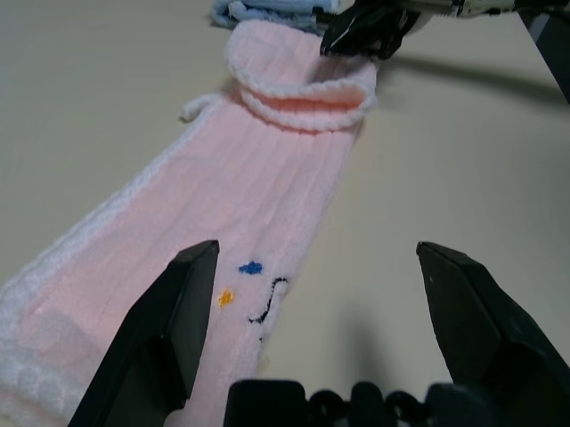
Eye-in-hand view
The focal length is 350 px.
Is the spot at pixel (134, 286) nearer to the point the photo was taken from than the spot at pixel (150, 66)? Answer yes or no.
Yes
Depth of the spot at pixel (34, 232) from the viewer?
19.9 centimeters
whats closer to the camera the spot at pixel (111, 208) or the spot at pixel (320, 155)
The spot at pixel (111, 208)
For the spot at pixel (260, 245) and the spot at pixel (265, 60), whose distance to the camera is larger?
The spot at pixel (265, 60)
